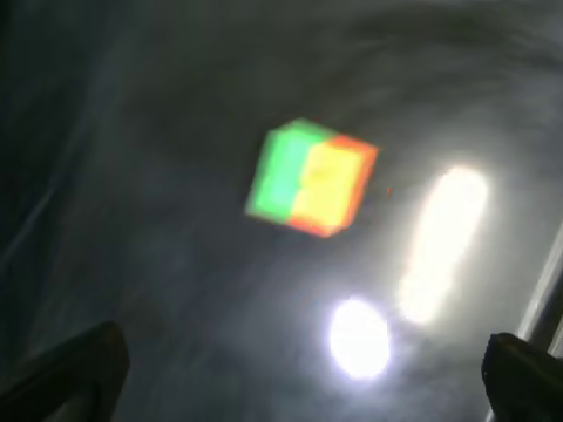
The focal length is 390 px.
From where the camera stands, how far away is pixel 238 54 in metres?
0.27

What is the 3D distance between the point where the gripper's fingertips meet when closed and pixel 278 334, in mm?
187

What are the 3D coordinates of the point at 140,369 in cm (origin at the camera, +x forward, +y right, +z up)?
(29.3, -10.5, -11.9)

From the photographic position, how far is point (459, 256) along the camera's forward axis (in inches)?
10.15

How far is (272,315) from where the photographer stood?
27.7 cm

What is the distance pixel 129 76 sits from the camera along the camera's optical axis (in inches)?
11.12

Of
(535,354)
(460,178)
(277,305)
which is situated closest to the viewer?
(535,354)

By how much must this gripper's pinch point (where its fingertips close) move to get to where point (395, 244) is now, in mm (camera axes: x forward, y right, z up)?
(164, 72, 8)

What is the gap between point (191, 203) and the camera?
0.915ft

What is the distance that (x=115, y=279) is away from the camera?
0.29 meters

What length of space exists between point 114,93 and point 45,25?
0.231 feet

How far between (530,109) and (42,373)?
29.3cm

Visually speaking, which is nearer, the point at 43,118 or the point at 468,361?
the point at 468,361

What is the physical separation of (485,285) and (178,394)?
23.6 cm

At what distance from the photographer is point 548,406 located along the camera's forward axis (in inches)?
2.75

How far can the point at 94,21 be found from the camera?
0.28 m

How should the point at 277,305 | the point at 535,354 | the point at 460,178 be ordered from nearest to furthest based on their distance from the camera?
the point at 535,354, the point at 460,178, the point at 277,305

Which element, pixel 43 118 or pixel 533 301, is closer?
pixel 533 301

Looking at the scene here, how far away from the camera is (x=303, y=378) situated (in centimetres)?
27.6

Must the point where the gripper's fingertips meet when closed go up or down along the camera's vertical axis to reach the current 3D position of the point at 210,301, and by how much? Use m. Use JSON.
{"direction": "down", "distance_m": 0.035}

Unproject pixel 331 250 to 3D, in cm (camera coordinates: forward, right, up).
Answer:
(26.9, 3.6, -2.8)

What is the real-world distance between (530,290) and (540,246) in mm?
31

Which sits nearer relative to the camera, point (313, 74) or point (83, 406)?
point (83, 406)

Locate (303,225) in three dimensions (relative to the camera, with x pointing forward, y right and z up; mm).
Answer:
(271, 16, -10)

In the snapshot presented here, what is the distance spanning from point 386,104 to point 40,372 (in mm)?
240

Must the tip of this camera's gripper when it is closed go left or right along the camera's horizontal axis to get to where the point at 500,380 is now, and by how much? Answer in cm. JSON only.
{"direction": "right", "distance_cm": 4.4}

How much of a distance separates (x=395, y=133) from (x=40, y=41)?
26.3cm
